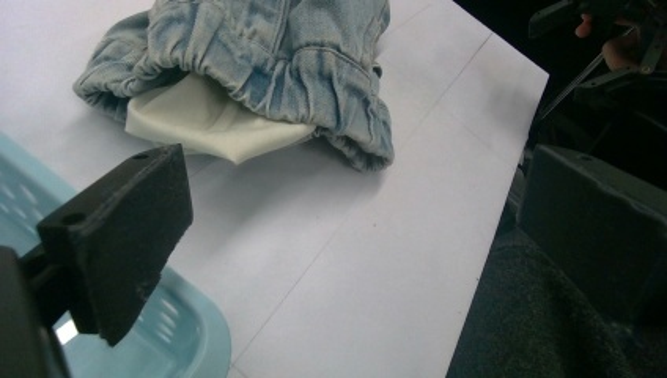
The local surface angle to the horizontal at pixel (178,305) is 84 deg.
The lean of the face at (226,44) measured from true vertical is 60 deg.
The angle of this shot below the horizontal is 52 deg.
